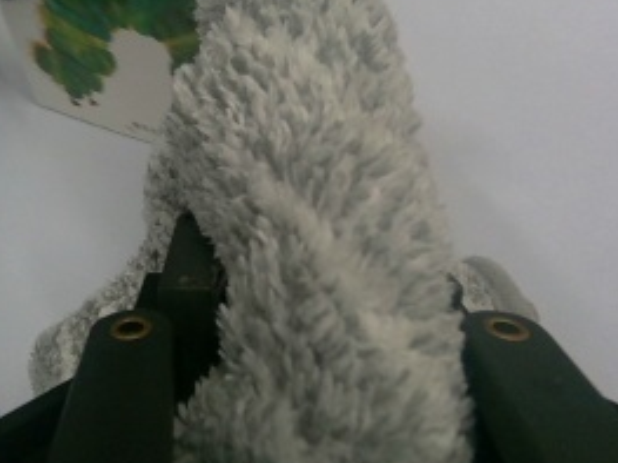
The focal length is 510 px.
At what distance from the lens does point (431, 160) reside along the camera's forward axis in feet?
0.901

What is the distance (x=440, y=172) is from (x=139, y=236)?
155 millimetres

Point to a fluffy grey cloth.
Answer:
(309, 226)

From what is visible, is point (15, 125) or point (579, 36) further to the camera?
point (579, 36)

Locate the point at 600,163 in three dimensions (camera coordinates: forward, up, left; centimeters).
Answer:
(28.1, 3.5, -14.7)

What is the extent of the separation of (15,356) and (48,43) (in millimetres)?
147

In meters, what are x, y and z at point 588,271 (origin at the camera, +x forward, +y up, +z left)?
(0.248, -0.018, -0.124)

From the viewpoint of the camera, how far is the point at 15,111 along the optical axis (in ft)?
0.908

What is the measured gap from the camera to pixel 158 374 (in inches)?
2.46

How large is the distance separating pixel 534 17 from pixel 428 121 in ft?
0.393

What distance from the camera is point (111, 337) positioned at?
6.9cm

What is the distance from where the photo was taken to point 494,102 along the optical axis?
0.982 feet

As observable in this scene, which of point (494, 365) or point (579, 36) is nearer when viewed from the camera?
point (494, 365)

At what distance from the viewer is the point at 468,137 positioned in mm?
284

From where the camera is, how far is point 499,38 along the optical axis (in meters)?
0.328

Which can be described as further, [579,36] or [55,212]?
[579,36]

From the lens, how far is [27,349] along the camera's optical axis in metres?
0.207

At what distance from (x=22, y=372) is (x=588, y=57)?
35.0 cm
